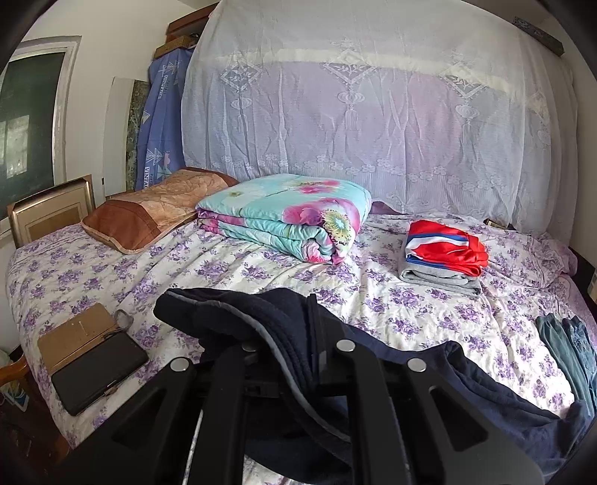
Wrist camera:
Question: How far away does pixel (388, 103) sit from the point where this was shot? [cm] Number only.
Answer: 66.4

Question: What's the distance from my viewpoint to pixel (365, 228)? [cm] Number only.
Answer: 73.9

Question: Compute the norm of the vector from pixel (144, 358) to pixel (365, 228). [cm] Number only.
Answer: 69.9

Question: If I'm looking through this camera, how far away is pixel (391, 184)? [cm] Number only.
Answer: 78.6

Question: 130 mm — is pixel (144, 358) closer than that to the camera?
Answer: No.

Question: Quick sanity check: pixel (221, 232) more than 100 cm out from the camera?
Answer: No.

